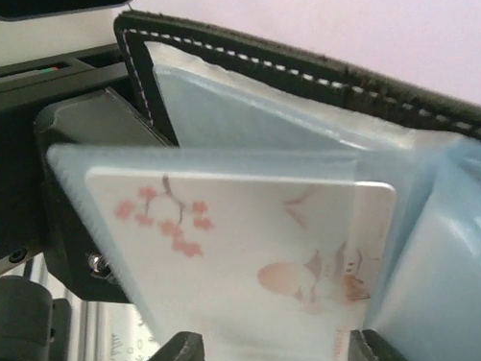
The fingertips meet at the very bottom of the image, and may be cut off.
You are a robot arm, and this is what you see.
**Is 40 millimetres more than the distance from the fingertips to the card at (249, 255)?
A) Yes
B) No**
A

